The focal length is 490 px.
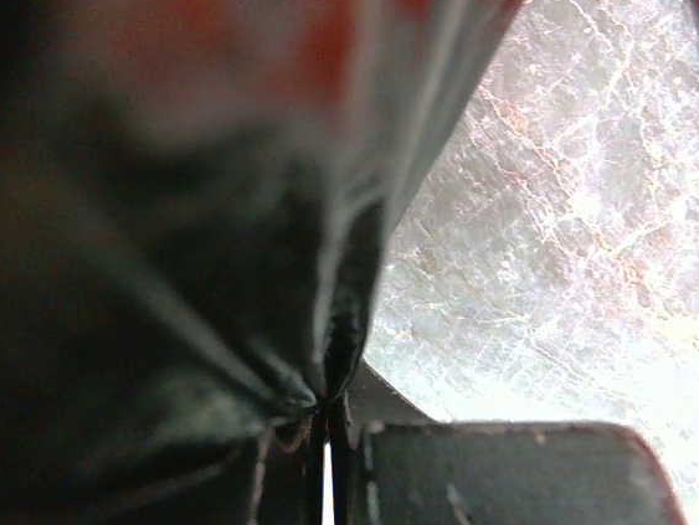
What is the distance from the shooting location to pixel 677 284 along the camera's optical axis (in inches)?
10.83

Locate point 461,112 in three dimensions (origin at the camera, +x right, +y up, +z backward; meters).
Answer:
(0.057, 0.076, -0.250)

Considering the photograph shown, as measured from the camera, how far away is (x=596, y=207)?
0.867 feet

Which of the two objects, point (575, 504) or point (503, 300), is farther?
point (503, 300)

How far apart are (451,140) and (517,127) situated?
35 mm

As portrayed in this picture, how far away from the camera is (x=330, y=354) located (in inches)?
4.40

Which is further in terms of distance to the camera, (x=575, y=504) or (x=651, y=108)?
(x=651, y=108)

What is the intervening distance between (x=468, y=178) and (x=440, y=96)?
0.04 m

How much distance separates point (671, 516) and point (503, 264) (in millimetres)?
243

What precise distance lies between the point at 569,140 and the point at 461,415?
160 millimetres

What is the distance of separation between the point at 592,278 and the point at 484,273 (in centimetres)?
6.1

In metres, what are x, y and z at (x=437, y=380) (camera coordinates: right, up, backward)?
(0.049, -0.066, -0.272)

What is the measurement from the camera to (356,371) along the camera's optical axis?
0.330 feet

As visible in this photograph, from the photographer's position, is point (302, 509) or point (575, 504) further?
point (302, 509)

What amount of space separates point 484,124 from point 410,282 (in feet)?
0.29

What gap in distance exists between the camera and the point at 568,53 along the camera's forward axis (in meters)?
0.25

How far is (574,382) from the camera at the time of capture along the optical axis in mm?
279

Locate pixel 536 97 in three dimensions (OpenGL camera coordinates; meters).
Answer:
(0.096, 0.085, -0.253)

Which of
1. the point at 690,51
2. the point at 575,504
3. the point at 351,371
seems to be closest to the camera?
the point at 575,504

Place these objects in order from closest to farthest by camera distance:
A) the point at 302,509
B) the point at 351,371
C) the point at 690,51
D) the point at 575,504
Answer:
the point at 575,504, the point at 302,509, the point at 351,371, the point at 690,51

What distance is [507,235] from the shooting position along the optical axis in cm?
26.2

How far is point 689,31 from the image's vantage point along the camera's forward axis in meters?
0.25

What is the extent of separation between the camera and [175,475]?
32 mm
